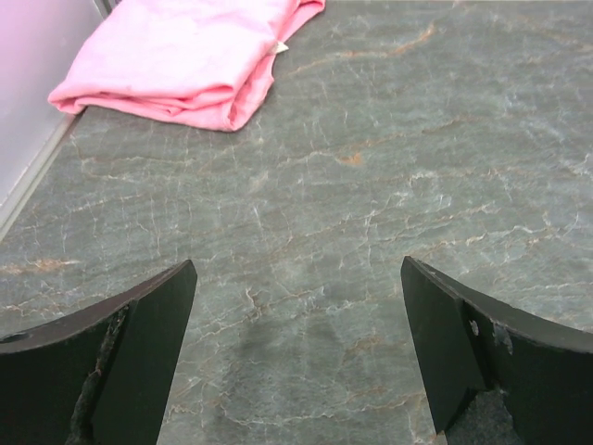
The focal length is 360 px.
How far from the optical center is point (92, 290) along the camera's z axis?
0.244 meters

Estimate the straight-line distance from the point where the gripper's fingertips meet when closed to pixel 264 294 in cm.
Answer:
9.4

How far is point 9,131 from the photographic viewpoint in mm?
350

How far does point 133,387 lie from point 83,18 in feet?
1.657

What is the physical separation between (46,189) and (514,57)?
449mm

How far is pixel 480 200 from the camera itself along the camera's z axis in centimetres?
26.6

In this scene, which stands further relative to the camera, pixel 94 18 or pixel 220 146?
pixel 94 18

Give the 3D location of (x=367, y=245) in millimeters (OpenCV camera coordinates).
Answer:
(45, 15, 251)

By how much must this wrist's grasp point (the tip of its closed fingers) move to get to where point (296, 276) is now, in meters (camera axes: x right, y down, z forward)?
(-0.002, 0.017, 0.092)

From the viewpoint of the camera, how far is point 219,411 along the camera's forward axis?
199mm

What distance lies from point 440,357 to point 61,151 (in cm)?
34.9

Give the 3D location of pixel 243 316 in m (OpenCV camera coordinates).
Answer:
(-0.037, 0.058, 0.228)

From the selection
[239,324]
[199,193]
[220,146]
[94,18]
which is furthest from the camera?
[94,18]

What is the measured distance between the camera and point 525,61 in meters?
0.354

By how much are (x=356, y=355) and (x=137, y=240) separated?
17.3 centimetres

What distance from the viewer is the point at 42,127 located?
38.0cm

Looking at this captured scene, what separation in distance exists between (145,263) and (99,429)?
0.186 metres

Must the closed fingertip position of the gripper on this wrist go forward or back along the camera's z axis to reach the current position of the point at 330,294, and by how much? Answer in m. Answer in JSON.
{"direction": "forward", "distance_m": 0.084}

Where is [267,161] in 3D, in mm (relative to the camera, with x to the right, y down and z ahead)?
(-28, -51, 300)

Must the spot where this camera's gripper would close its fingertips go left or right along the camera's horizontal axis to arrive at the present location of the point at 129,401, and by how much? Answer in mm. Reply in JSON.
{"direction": "left", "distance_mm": 43}

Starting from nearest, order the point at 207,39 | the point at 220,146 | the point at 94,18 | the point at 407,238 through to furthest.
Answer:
the point at 407,238 → the point at 220,146 → the point at 207,39 → the point at 94,18

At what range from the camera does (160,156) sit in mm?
311

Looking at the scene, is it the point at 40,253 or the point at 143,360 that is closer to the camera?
the point at 143,360

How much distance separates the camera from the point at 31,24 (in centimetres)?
37.1

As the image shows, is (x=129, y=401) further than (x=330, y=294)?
No

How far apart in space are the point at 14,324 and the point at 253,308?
157 millimetres

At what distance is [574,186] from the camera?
0.268m
